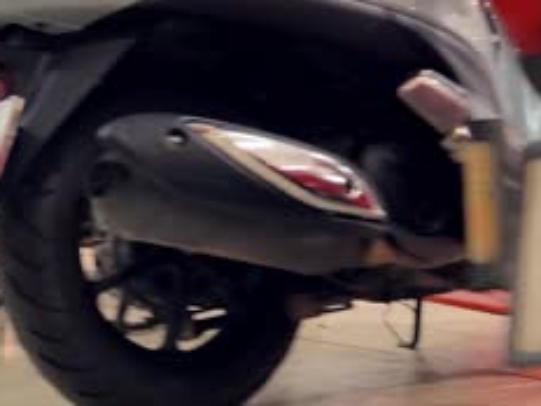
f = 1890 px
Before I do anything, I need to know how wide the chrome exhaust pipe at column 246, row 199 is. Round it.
15 centimetres
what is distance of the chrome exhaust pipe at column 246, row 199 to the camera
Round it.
223 centimetres
